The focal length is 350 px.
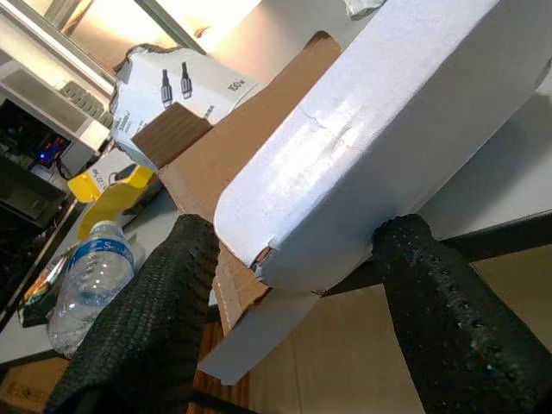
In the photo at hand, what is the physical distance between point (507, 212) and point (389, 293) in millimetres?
47

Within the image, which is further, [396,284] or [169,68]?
[169,68]

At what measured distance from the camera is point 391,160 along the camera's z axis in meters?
0.087

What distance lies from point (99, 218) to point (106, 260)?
0.091 metres

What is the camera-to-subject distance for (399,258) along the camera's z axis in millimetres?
83

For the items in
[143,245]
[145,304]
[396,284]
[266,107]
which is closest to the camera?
[145,304]

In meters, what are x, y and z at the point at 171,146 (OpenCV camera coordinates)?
(-0.068, -0.037, 0.228)

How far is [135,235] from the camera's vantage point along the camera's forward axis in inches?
13.20

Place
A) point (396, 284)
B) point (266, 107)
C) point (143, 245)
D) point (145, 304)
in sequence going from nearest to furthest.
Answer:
point (145, 304), point (396, 284), point (266, 107), point (143, 245)

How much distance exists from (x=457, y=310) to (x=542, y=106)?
86 mm

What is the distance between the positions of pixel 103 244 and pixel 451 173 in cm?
27.9

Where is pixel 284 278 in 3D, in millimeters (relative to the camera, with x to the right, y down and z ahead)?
(2, 20, 92)

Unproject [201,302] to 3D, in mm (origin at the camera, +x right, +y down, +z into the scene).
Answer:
(-17, 23, 80)

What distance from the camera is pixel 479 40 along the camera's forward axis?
0.079 meters

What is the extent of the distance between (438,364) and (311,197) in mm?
42

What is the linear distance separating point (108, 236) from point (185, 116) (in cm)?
14.7

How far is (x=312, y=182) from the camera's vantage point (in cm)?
8.4

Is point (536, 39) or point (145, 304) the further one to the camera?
point (536, 39)

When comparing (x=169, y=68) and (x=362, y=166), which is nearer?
(x=362, y=166)

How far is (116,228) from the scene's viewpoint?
1.114ft

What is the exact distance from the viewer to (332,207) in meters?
0.084

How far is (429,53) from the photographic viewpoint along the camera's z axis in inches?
3.16

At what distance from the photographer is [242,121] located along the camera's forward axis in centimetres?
21.1
